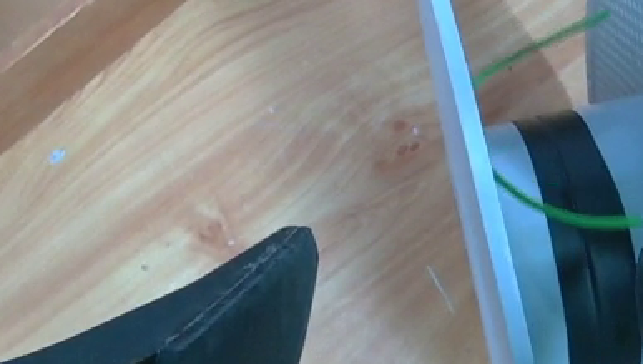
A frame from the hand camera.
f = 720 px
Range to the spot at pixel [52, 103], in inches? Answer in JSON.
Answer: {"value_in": 13.3}
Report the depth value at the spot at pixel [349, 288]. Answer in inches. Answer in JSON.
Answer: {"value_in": 12.3}
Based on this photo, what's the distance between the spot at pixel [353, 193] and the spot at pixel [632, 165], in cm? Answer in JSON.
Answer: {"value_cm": 16.3}
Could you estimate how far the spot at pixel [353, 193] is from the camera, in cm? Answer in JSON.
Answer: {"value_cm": 31.7}
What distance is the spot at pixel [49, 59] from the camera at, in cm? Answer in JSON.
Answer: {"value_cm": 30.8}
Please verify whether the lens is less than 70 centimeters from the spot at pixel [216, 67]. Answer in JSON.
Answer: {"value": true}
